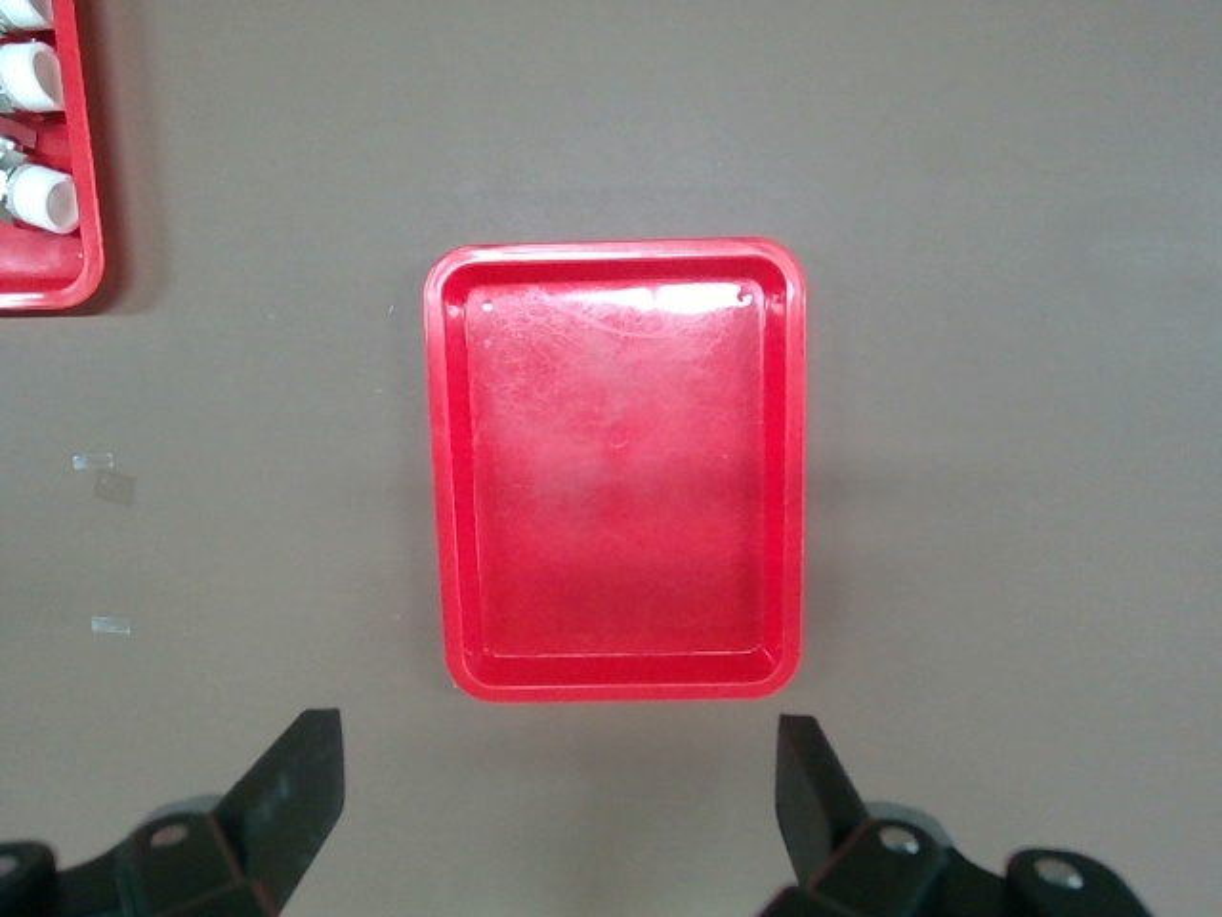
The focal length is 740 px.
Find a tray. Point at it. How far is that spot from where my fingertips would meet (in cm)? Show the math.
Where the fingertips would meet: at (567, 730), depth: about 16.4 cm
Tray: at (617, 383), depth: about 54.4 cm
Forward = object depth - fingertip depth = 54.4 - 16.4 = 38.0 cm
Right of the fingertips: about 1.2 cm
Down from the fingertips: about -11.7 cm
Total distance = sqrt(forward^2 + right^2 + down^2) = sqrt(38.0^2 + 1.2^2 + (-11.7)^2) = 39.8 cm
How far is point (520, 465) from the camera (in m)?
0.56
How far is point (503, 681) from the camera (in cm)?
55.6
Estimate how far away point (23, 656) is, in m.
0.59
